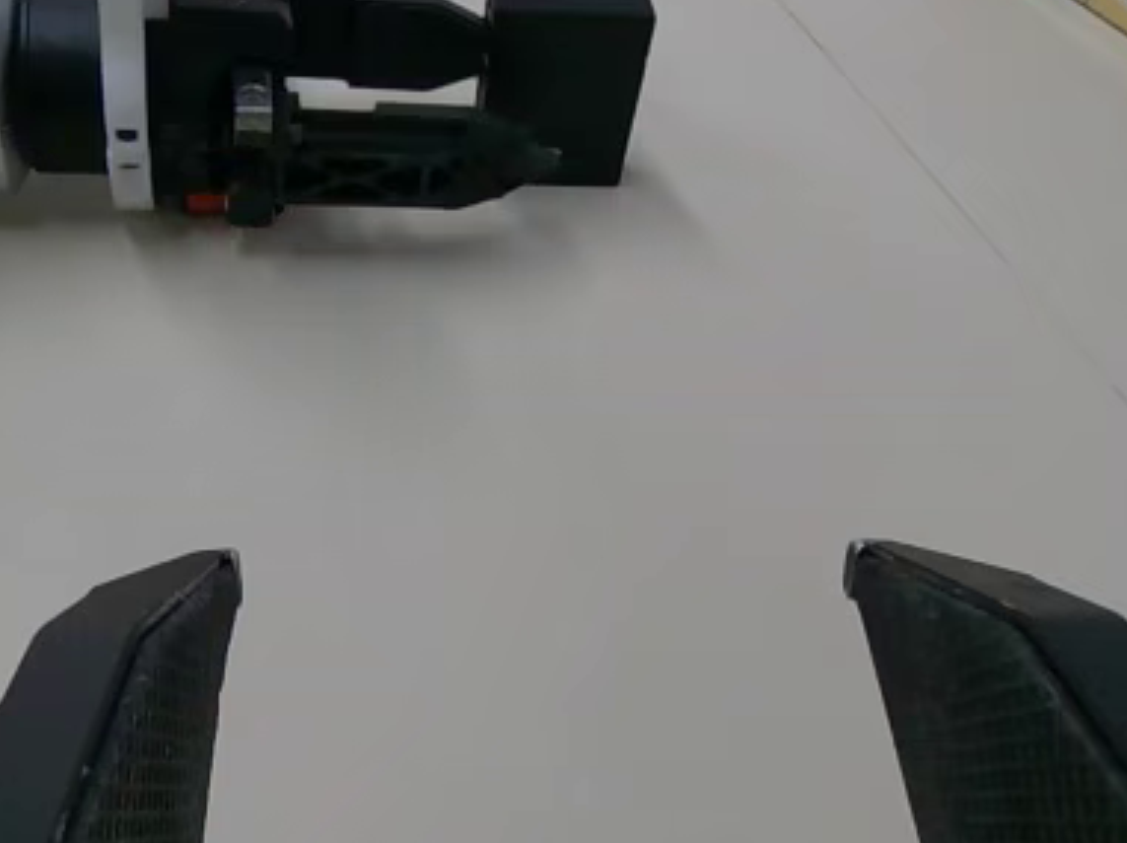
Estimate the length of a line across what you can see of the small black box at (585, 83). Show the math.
Physical span ~ 4.2 cm
Edges: (487, 76), (641, 87)
Apparent span = sqrt((641 - 487)**2 + (87 - 76)**2) = 154 px
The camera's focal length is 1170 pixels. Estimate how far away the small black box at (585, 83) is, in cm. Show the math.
Depth = focal length * physical span / apparent span = 1170 * 4.2 / 154 = 31.9 cm
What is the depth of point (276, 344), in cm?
28.5
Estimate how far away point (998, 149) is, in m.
0.374
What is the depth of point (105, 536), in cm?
24.5
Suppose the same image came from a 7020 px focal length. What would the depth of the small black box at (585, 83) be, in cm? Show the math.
Depth = focal length * physical span / apparent span = 7020 * 4.2 / 154 = 191.5 cm
